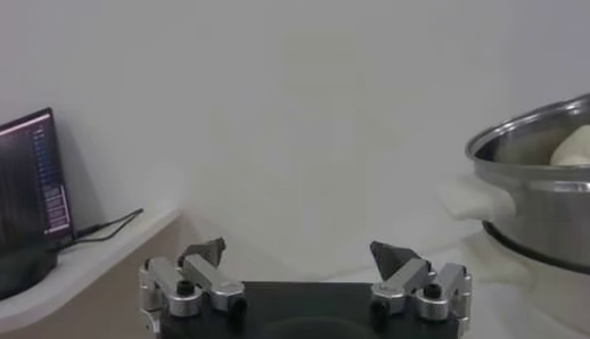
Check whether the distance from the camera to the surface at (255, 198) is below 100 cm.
yes

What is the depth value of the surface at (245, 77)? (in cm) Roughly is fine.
65 cm

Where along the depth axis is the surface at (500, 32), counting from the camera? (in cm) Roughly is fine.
58 cm

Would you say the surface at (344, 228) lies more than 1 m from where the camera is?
no

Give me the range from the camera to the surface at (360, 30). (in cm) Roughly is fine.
61 cm

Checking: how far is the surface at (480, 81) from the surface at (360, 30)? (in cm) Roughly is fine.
21 cm

